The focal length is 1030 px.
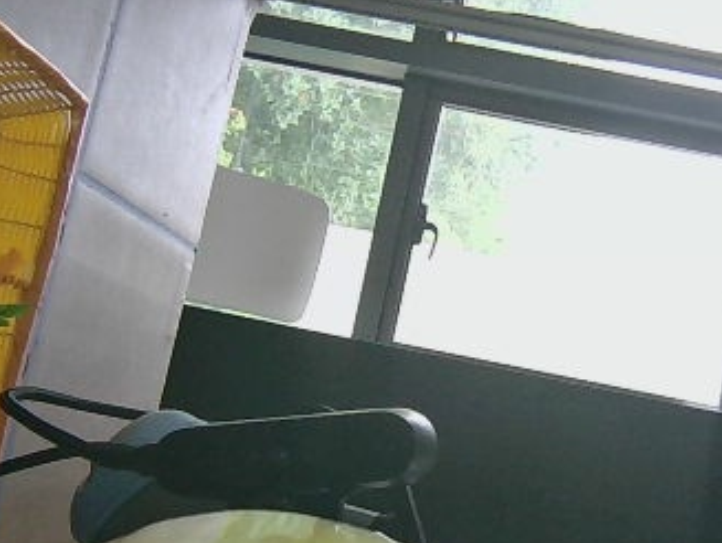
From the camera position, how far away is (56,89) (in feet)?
2.812

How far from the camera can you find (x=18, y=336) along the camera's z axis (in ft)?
2.834

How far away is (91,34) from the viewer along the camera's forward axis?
3.418ft

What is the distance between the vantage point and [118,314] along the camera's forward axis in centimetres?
122.7

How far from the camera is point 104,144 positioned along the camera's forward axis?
1.111 meters

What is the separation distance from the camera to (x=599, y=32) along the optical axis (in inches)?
57.31
